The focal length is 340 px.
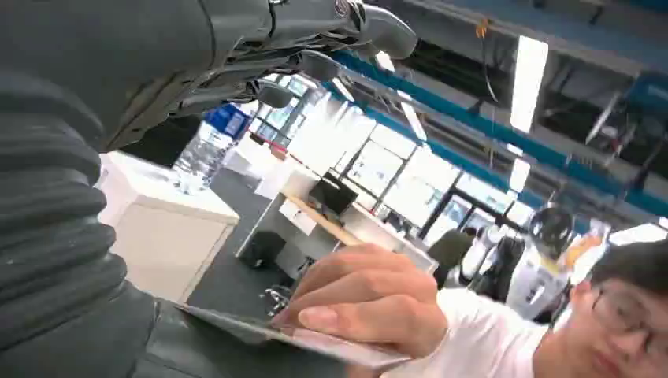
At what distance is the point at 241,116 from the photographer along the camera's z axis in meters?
0.564

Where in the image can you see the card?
(315, 341)
